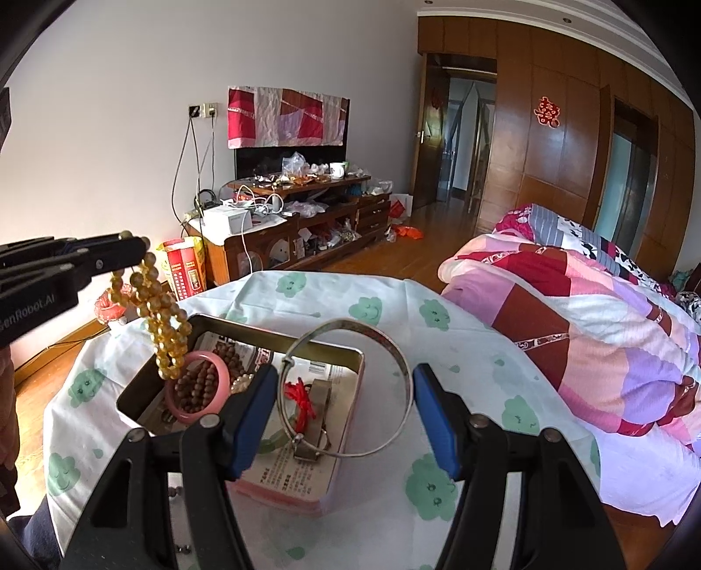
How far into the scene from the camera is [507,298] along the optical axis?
0.483m

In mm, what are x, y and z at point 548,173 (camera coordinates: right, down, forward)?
(2127, -1287, 1927)

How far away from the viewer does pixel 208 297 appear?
1.194 ft

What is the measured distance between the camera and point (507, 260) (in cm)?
70.9

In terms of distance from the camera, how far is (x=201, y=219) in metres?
1.248

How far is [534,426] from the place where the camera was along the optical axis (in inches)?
8.06

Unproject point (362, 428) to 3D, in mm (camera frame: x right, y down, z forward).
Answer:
(19, 119, 227)

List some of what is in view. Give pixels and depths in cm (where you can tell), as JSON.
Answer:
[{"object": "pink bangle", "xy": [224, 382]}, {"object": "amber beads", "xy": [162, 316], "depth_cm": 14.4}, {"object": "silver bangle", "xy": [351, 325]}, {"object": "patchwork quilt", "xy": [570, 307], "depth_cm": 49.5}, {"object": "red cord", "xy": [300, 399]}, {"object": "cluttered TV cabinet", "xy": [307, 228], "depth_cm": 157.2}]

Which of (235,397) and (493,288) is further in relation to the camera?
(493,288)

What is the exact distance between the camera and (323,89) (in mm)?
1526

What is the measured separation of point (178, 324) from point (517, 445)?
0.625ft

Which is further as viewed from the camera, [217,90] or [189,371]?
[217,90]

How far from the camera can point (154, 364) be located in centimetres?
21.5

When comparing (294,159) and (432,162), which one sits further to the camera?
(432,162)

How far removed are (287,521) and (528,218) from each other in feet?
4.601

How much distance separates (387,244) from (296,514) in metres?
2.148

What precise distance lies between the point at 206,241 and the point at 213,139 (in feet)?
1.969

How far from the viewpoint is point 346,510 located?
160 mm
